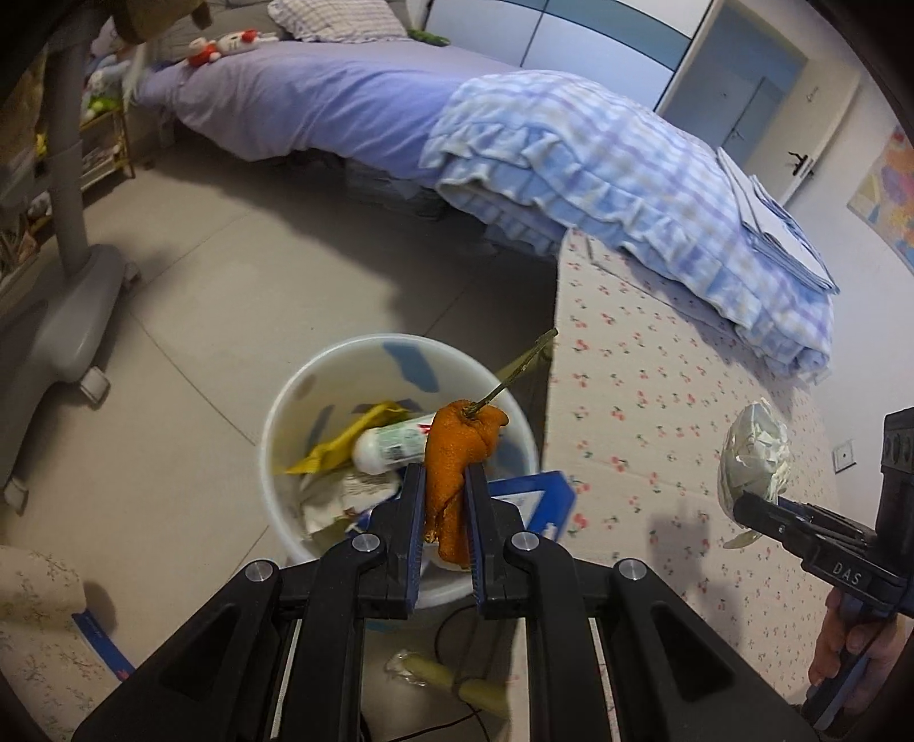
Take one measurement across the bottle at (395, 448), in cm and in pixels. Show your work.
Physical size ≈ 3.2 cm
Edge pixels: (390, 425), (400, 467)
Size in the image = sqrt((400 - 390)^2 + (467 - 425)^2) = 43 px
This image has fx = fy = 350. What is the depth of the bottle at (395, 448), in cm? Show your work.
Distance from the camera = focal length * physical size / size in the image = 350 * 3.2 / 43 = 26.0 cm
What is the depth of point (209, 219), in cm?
69.1
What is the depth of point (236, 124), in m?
0.585
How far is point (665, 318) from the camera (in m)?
0.376
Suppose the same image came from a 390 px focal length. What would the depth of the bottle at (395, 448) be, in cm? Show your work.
Distance from the camera = focal length * physical size / size in the image = 390 * 3.2 / 43 = 29.0 cm
